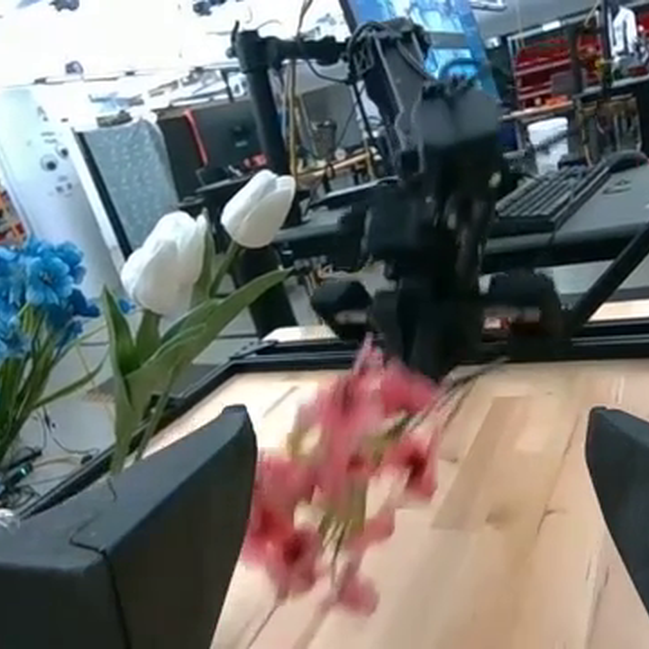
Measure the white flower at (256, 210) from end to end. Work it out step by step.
True size ≈ 4.5 cm
Edge pixels: (236, 243), (277, 177)
Size in pixels = sqrt((277 - 236)^2 + (243 - 177)^2) = 78 px
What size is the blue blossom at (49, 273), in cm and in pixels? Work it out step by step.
True size ≈ 3.6 cm
Edge pixels: (49, 256), (49, 303)
Size in pixels = 303 - 256 = 47 px
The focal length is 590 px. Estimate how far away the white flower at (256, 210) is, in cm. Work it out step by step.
Distance = focal length * true size / size in pixels = 590 * 4.5 / 78 = 34.0 cm
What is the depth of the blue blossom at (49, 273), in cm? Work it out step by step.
Distance = focal length * true size / size in pixels = 590 * 3.6 / 47 = 45.2 cm
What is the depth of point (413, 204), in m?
0.394
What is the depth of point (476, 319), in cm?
40.6
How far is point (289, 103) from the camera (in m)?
1.220
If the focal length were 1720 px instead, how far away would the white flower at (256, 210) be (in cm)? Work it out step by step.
Distance = focal length * true size / size in pixels = 1720 * 4.5 / 78 = 99.2 cm
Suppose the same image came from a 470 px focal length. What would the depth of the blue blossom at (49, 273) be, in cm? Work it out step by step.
Distance = focal length * true size / size in pixels = 470 * 3.6 / 47 = 36.0 cm
